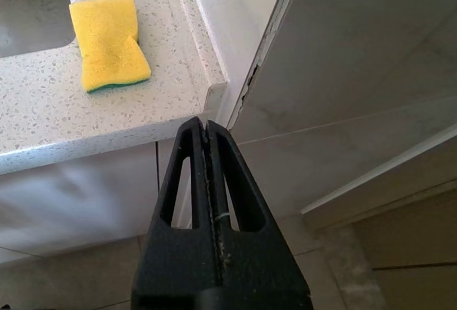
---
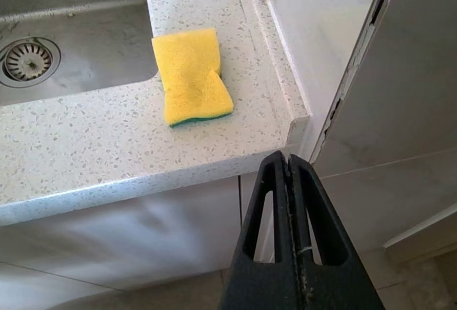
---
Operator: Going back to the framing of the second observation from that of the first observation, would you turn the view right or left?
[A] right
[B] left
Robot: [B] left
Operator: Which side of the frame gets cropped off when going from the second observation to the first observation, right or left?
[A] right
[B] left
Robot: [B] left
